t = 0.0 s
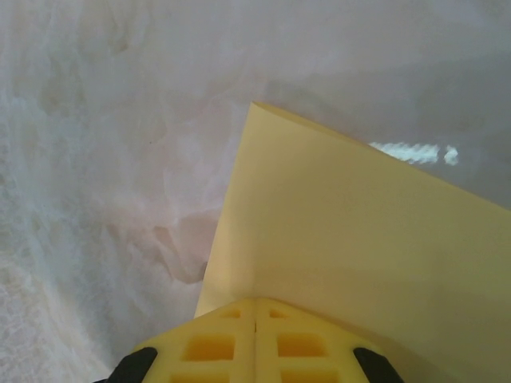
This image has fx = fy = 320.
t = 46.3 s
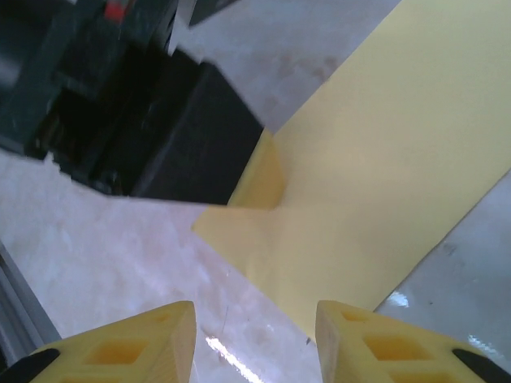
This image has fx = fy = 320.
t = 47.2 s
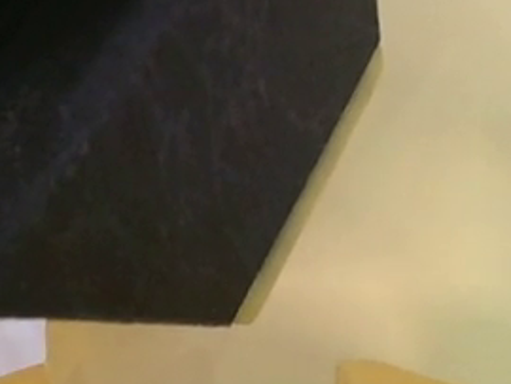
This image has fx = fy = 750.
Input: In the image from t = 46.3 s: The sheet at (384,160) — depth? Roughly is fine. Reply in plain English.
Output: The photo places the sheet at (384,160) at a depth of 182 mm.
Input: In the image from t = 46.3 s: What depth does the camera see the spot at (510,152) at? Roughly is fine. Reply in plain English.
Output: The camera sees the spot at (510,152) at a depth of 157 mm.
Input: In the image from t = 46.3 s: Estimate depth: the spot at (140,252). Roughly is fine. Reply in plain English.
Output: The distance from the camera to the spot at (140,252) is 238 mm.
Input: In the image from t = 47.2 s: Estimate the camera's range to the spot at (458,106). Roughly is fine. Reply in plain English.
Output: The spot at (458,106) has a depth from the camera of 150 mm.
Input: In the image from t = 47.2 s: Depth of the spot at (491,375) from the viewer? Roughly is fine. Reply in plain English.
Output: From where the picture was taken, the spot at (491,375) is about 141 mm away.
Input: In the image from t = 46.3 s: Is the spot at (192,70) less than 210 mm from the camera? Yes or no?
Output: yes
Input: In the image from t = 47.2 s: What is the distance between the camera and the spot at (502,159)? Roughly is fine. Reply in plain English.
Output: Seen from the camera, the spot at (502,159) lies at a depth of 148 mm.
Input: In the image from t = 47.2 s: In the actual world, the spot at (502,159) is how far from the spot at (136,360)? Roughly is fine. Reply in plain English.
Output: Measured in 3D, the distance from the spot at (502,159) to the spot at (136,360) is 79 mm.
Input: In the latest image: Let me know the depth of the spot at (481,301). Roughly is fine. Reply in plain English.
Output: The camera sees the spot at (481,301) at a depth of 143 mm.
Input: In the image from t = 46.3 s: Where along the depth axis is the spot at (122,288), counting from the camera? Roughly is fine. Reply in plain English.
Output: The camera is separated from the spot at (122,288) by 234 mm.
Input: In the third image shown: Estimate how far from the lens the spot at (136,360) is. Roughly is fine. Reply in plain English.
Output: The spot at (136,360) has a depth from the camera of 137 mm.
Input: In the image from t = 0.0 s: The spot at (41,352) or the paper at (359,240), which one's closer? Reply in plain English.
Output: Between the paper at (359,240) and the spot at (41,352), the one that comes first in depth is the paper at (359,240).
